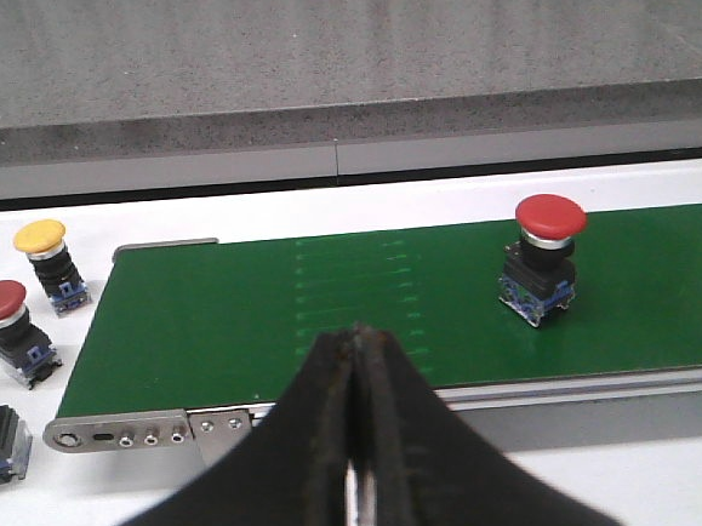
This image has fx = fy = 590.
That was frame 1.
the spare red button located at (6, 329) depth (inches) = 16
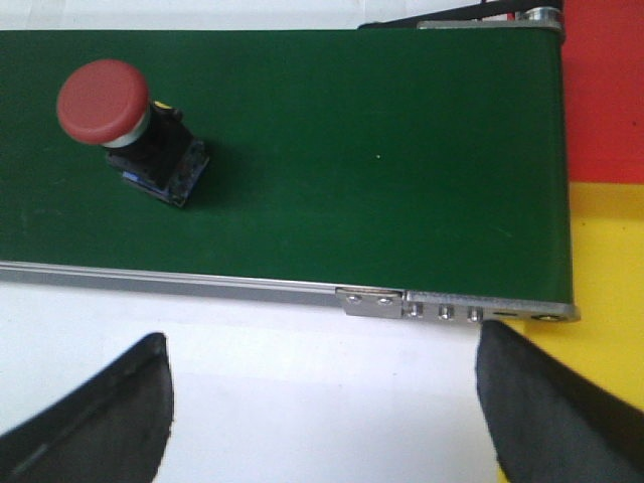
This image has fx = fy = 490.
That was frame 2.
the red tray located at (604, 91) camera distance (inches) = 13
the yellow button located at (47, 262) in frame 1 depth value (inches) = 18
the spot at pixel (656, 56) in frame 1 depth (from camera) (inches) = 24
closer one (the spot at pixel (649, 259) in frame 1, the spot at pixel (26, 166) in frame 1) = spot at pixel (649, 259) in frame 1
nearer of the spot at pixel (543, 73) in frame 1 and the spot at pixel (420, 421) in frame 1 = spot at pixel (420, 421) in frame 1
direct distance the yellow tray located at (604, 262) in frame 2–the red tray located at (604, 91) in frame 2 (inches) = 4
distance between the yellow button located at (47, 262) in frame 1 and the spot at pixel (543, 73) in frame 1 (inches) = 19
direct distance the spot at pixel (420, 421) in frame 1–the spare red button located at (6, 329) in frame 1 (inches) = 16
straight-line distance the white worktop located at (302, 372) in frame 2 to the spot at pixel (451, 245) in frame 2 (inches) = 5
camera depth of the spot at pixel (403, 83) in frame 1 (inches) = 23
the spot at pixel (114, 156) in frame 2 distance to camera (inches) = 9
